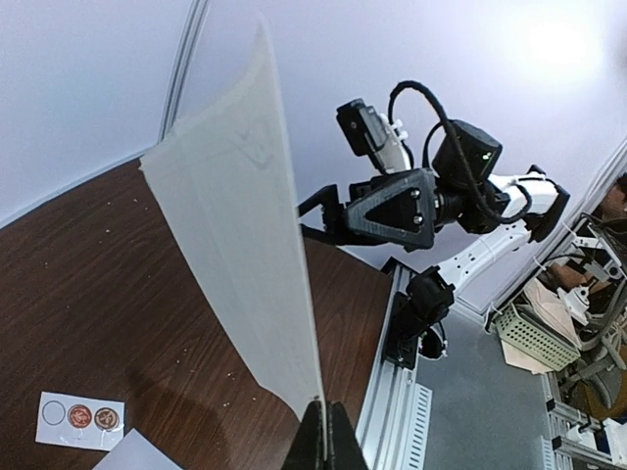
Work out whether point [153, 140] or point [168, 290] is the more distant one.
Point [153, 140]
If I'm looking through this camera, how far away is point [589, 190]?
56.8 centimeters
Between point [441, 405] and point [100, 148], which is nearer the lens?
Point [441, 405]
